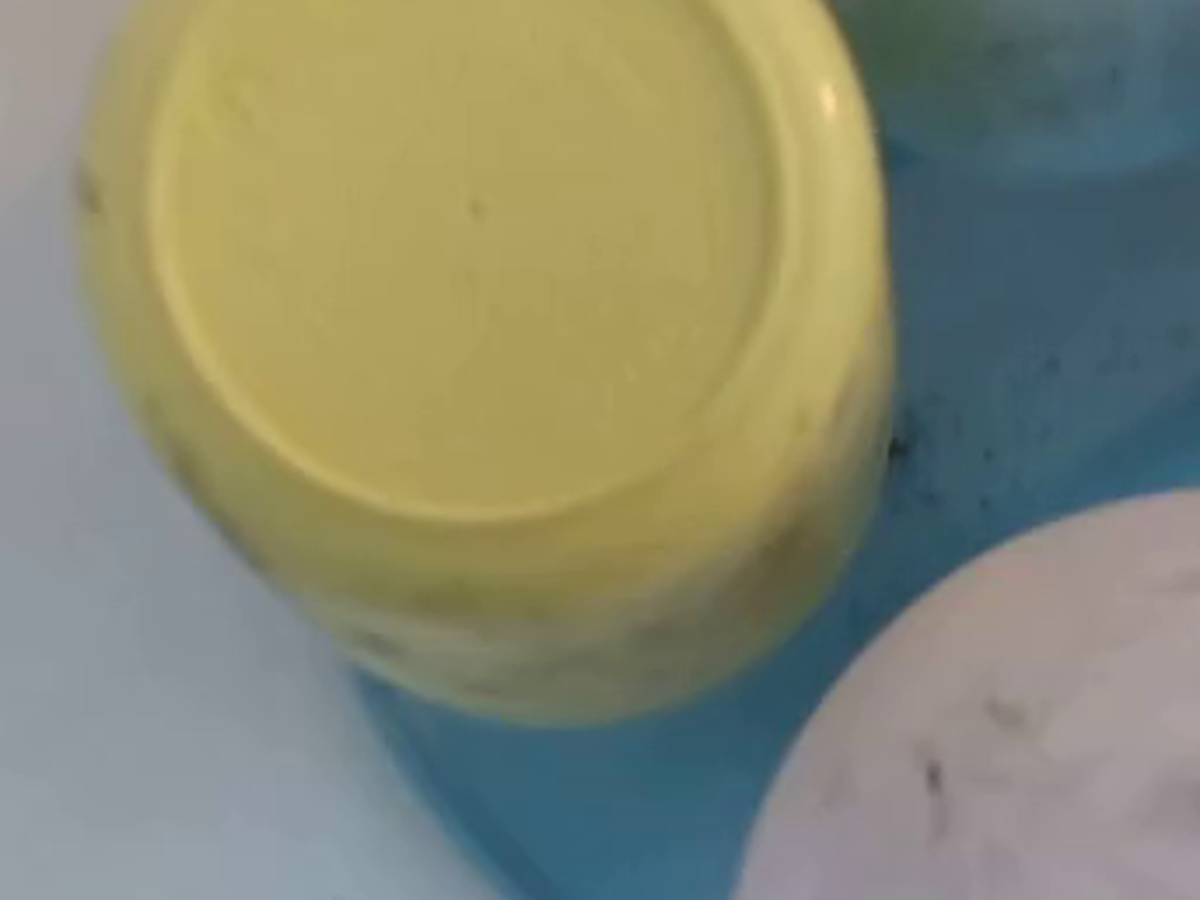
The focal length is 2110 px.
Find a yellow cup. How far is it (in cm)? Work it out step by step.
Position in the image: (488, 208)
Edge pixels: (89, 271), (883, 271)
Size in pixels = 883 − 89 = 794 px
Real size ≈ 5.4 cm
Distance from the camera = focal length × real size ÷ size in pixels = 2110 × 5.4 ÷ 794 = 14.4 cm
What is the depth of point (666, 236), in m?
0.14
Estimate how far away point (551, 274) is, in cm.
13.8
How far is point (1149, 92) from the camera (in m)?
0.21
